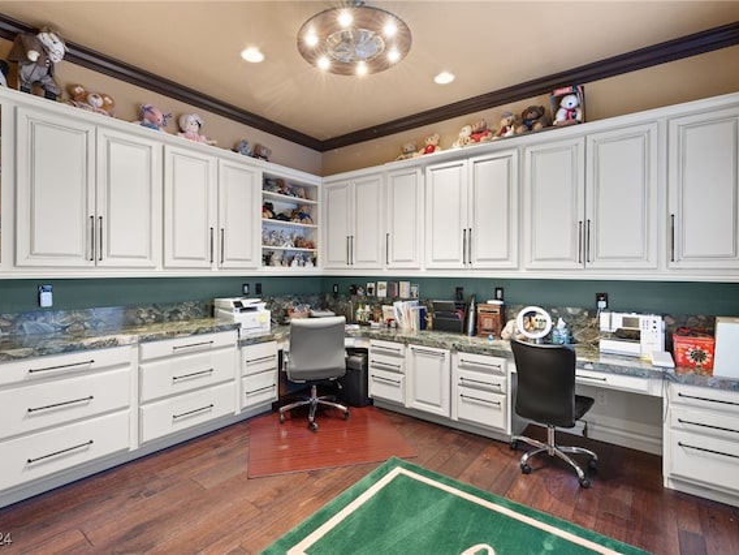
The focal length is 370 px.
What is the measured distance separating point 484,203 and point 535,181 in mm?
438

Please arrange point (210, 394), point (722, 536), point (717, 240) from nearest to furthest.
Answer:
point (722, 536) < point (717, 240) < point (210, 394)

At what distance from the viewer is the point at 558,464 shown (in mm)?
2718

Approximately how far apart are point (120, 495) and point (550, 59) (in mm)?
4320

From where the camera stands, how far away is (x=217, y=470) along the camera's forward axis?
2.56 metres

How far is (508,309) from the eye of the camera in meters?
3.53

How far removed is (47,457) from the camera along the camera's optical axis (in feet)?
7.13

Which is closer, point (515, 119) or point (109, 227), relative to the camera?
point (109, 227)

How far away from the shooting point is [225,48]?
8.84ft

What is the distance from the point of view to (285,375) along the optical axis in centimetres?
376

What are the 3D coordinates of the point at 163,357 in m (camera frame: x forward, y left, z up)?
(2.75, 1.58, -0.61)

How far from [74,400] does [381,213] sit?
3.03 meters

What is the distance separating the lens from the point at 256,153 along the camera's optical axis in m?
3.93

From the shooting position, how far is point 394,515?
2.12 metres

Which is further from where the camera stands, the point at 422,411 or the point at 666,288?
the point at 422,411

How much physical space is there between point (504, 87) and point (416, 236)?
5.05ft

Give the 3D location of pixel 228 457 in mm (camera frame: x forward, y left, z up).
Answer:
(2737, 1069, -1359)

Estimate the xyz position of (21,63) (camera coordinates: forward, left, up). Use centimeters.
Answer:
(232, 228, 140)

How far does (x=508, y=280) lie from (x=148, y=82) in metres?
3.64

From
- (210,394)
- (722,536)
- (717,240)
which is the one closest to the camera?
(722,536)

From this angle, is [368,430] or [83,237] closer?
[83,237]

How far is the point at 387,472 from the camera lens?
2.56 meters

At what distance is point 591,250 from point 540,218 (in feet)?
1.48
